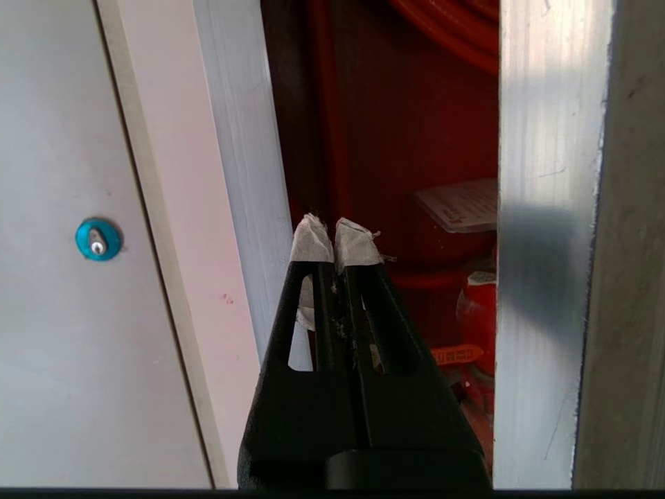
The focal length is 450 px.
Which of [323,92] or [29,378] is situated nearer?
[323,92]

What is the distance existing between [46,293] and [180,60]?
1.015 ft

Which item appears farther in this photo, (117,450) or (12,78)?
(117,450)

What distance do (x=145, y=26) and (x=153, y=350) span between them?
1.178ft

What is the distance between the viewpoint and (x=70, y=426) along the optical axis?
1.818 ft

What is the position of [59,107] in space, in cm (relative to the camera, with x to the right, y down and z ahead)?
(-28.3, -14.7, 45.0)

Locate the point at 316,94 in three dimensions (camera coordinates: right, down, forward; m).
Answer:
(-0.013, -0.127, 0.375)

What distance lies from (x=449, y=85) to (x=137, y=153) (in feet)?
1.061

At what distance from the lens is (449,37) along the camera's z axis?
0.366 meters

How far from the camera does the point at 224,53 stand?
0.250m

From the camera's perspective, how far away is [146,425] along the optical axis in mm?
568

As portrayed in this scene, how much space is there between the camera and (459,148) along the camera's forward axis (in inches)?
17.81

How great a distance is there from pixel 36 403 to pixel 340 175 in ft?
1.570

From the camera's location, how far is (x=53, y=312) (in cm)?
51.0

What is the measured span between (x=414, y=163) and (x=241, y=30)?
0.246m

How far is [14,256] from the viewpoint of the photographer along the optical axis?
48.5cm

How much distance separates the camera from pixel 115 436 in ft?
1.859

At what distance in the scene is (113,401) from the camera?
1.810ft

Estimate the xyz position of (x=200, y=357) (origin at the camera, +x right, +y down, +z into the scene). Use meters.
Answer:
(-0.152, 0.125, 0.513)

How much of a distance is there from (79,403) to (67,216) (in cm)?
24.2

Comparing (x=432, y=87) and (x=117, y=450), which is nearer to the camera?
(x=432, y=87)
